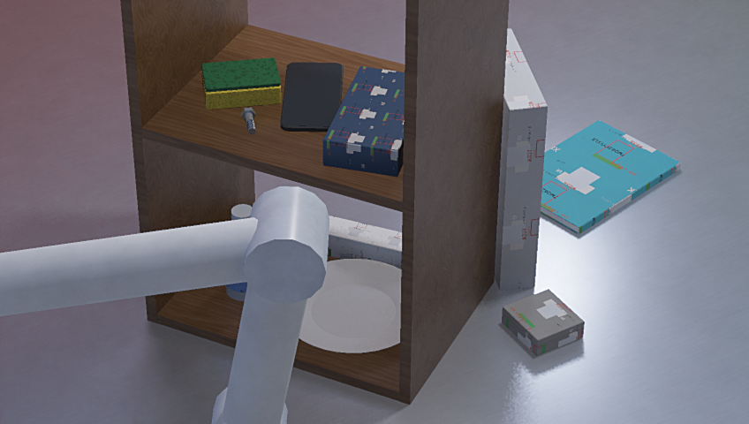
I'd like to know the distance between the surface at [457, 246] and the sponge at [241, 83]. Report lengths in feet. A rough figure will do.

1 foot

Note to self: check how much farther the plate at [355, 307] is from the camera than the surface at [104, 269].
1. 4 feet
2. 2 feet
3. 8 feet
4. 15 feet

2.

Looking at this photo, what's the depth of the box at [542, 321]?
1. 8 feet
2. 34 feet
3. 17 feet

1.

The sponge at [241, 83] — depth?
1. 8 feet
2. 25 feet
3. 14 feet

1.

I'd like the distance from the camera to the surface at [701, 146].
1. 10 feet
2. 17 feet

1.

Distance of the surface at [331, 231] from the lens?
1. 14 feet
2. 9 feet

2.

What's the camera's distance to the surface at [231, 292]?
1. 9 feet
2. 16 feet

1.

